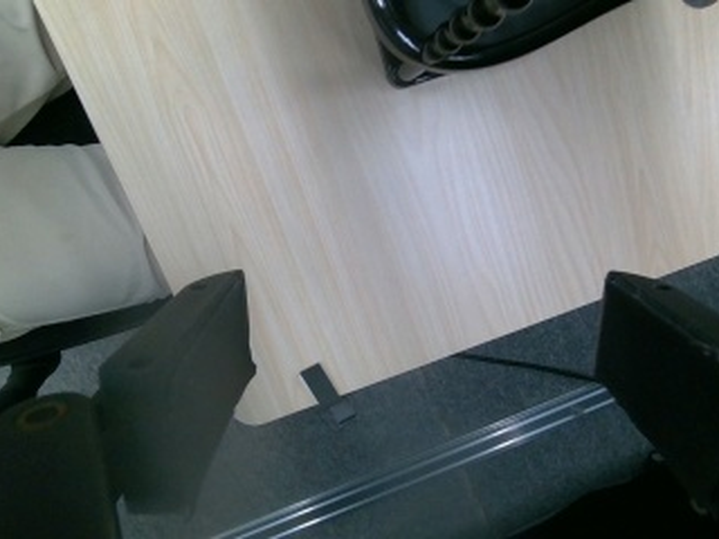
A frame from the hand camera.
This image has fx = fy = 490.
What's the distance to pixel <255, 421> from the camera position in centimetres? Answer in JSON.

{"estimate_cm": 46.3}

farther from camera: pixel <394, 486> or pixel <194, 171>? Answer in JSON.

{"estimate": "pixel <394, 486>"}

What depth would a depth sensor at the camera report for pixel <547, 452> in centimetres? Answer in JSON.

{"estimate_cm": 126.2}

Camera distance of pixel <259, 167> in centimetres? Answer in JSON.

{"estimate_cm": 40.6}

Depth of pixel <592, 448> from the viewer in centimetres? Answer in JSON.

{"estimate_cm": 126.4}

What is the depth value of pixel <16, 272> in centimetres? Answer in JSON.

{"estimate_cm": 48.1}

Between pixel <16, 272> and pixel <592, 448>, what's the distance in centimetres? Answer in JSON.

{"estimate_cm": 131.6}

